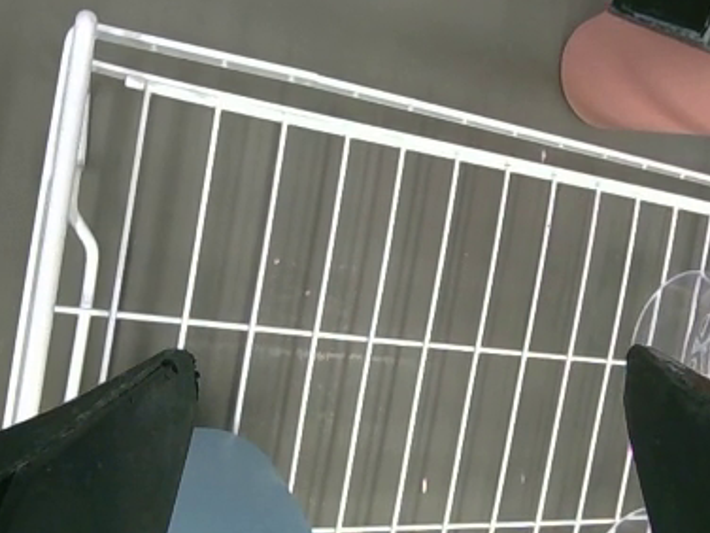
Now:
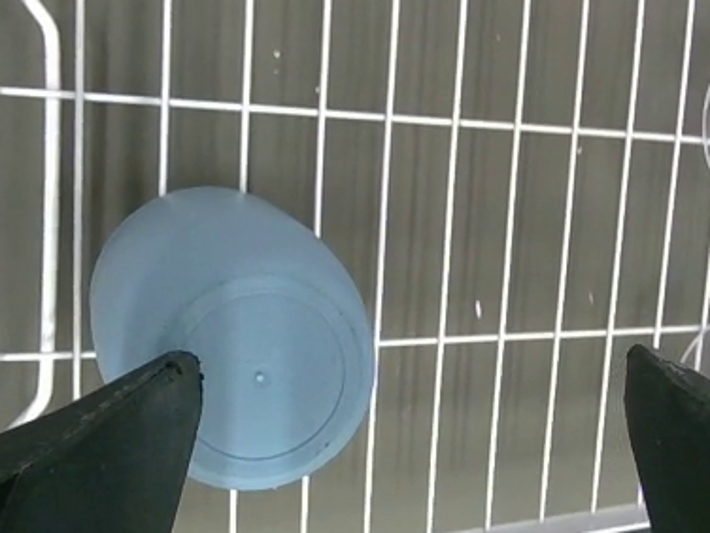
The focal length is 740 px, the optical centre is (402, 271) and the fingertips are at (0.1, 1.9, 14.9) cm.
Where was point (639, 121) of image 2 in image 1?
[578, 347]
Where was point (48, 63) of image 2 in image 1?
[85, 282]
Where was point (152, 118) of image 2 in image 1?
[171, 333]
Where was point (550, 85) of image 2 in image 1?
[507, 316]
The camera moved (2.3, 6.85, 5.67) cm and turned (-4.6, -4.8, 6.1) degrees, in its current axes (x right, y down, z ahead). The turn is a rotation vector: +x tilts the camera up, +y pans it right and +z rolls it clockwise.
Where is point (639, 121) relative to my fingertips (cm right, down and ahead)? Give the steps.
Match in image 1: (578, 347)
Lens distortion: small
Corrected for the turn = (578, 347) rotated by (4.6, 4.8, -6.1) degrees = (648, 266)
Disparity in y = 266 - 121 = 145 px
Pixels from centre = 266 - 271 = -5 px
Depth = (focal length · move down - pixels from centre · move ahead) / disparity = (740 · 6.85 - (-5) · 5.67) / 145 = (5069 - (-28.35)) / 145 = 5097.35 / 145 = 35.2 cm
Right of the camera = (x - centre x) · depth / focal length = (639 - 402) · 35.2 / 740 = 11.3 cm
Down from the camera = (y - centre y) · depth / focal length = (121 - 271) · 35.2 / 740 = -7.1 cm
Offset = (right, down, depth) - fingertips = (11.3, -7.1, 35.2) - (0.1, 1.9, 14.9) = (11.2, -9.0, 20.3) cm
Between the fingers? no
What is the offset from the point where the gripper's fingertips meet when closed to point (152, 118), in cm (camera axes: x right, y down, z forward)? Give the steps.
Match in image 1: (171, 333)
Lens distortion: small
Corrected for the turn = (171, 333) rotated by (4.6, 4.8, -6.1) degrees = (243, 293)
Disparity in y = 293 - 118 = 175 px
Pixels from centre = 293 - 271 = 22 px
Depth = (focal length · move down - pixels from centre · move ahead) / disparity = (740 · 6.85 - 22 · 5.67) / 175 = (5069 - 124.74) / 175 = 4944.26 / 175 = 28.3 cm
Right of the camera = (x - centre x) · depth / focal length = (152 - 402) · 28.3 / 740 = -9.6 cm
Down from the camera = (y - centre y) · depth / focal length = (118 - 271) · 28.3 / 740 = -5.9 cm
Offset = (right, down, depth) - fingertips = (-9.6, -5.9, 28.3) - (0.1, 1.9, 14.9) = (-9.7, -7.8, 13.4) cm
Between the fingers? no
